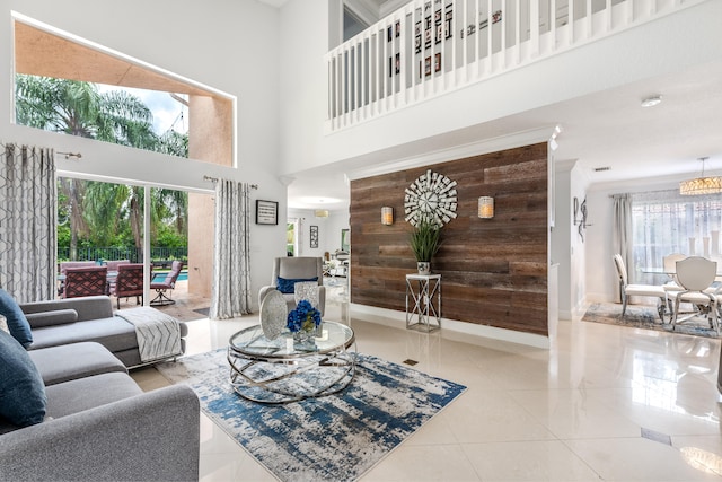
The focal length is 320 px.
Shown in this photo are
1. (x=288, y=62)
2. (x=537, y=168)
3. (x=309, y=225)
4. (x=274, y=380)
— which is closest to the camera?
(x=274, y=380)

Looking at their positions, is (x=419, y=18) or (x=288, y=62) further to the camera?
(x=288, y=62)

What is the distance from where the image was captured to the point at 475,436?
6.37 ft

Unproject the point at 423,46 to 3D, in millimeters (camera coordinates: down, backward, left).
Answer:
(-2157, -3561, -696)

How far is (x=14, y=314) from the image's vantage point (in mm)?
2145

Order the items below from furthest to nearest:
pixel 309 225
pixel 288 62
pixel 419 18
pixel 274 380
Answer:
pixel 309 225 → pixel 288 62 → pixel 419 18 → pixel 274 380

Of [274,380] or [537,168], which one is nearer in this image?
[274,380]

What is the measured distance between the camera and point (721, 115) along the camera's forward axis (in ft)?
10.5

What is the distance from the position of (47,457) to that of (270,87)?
5624 mm

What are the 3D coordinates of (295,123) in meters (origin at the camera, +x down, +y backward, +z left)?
(-1.95, -5.34, 1.10)

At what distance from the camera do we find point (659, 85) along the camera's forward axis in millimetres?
2545

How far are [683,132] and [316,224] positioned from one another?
1050 centimetres

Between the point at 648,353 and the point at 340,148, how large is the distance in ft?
14.4

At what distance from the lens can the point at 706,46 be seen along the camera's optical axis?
222cm

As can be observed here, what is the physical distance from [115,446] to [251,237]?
174 inches

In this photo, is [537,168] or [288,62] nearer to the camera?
[537,168]

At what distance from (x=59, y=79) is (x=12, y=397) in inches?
164

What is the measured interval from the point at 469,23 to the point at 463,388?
458cm

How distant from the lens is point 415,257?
15.2ft

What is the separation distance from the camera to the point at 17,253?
3.13m

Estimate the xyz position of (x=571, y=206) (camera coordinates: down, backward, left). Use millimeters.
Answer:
(-545, -4992, -3279)

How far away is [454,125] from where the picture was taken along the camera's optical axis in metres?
3.47

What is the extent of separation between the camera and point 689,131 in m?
3.67
